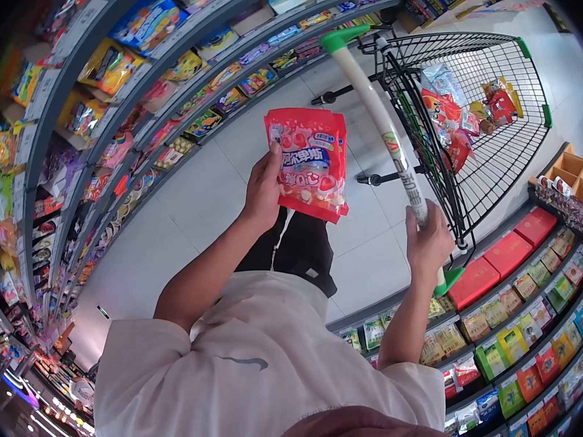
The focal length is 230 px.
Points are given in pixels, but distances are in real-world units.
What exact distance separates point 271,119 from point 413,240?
11.41 inches

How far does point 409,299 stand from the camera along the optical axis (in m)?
0.346

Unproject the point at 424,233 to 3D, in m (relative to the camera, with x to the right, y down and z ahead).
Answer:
(0.220, 0.022, 0.324)

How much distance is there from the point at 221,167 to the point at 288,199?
100.9cm

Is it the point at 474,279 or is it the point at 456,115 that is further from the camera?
the point at 474,279

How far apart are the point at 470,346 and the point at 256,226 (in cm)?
131.4

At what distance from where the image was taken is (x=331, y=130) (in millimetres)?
226

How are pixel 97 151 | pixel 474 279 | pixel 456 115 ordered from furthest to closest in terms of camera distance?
pixel 474 279 > pixel 456 115 > pixel 97 151

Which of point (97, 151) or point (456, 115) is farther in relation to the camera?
point (456, 115)

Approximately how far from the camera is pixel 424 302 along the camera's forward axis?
32.8 centimetres

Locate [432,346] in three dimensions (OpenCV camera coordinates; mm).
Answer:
(846, 743, 971)

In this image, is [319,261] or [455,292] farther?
[455,292]

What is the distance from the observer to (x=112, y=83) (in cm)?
30.0

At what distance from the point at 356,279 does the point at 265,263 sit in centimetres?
103.3

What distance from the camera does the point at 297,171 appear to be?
0.955ft

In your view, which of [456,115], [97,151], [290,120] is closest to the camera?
[290,120]

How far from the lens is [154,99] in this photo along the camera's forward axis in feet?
1.725

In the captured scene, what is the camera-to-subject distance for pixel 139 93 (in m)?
0.368

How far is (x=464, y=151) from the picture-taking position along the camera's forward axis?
0.589m

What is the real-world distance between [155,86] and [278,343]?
2.237ft

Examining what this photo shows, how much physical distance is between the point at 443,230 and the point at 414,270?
8.4 centimetres

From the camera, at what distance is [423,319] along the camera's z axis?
33.6 centimetres

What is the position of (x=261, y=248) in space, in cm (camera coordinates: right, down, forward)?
(-8.0, 7.8, 58.5)
